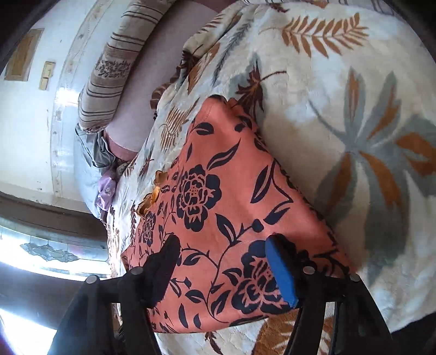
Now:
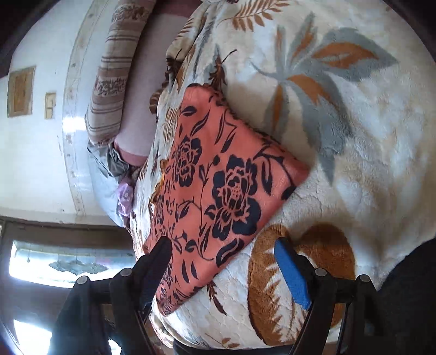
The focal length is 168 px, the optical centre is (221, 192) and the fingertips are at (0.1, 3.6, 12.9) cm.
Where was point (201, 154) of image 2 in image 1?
[220, 200]
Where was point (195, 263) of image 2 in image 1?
[201, 317]
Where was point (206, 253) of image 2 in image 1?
[220, 316]
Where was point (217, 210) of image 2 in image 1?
[243, 278]
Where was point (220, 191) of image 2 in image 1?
[256, 261]
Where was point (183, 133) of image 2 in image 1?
[194, 158]
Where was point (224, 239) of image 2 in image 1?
[248, 313]
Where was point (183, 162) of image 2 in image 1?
[193, 199]
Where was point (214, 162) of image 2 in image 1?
[253, 227]
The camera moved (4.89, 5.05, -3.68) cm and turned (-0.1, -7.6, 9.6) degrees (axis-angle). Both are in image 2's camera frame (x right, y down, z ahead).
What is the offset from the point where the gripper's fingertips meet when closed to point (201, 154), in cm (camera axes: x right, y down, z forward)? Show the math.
Same point in image 1: (220, 200)
Lens distortion: small
Corrected for the turn = (220, 200) rotated by (0.1, 7.6, -9.6) degrees = (244, 198)
Disparity in y = 198 - 154 = 44 px
Pixels from centre = 198 - 192 = 6 px
Depth = (focal length * move down - pixels from centre * move ahead) / disparity = (168 * 5.05 - 6 * (-3.68)) / 44 = (848.4 - (-22.08)) / 44 = 870.48 / 44 = 19.8 cm
Right of the camera = (x - centre x) * depth / focal length = (201 - 221) * 19.8 / 168 = -2.4 cm
Down from the camera = (y - centre y) * depth / focal length = (154 - 192) * 19.8 / 168 = -4.5 cm
Offset = (right, down, depth) - fingertips = (-2.4, -4.5, 19.8) - (0.1, 3.6, 12.9) = (-2.5, -8.1, 6.9) cm
Would the fingertips close on that exact spot? no
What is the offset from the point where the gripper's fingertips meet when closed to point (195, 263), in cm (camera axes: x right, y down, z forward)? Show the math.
Same point in image 1: (201, 317)
Lens distortion: too large to triangulate
Depth ≈ 17.4 cm
Right of the camera ≈ -2.8 cm
Down from the camera ≈ 8.0 cm
Offset = (right, down, depth) - fingertips = (-2.8, 8.0, 17.4) - (0.1, 3.6, 12.9) = (-2.9, 4.4, 4.5) cm
Would the fingertips close on that exact spot? no
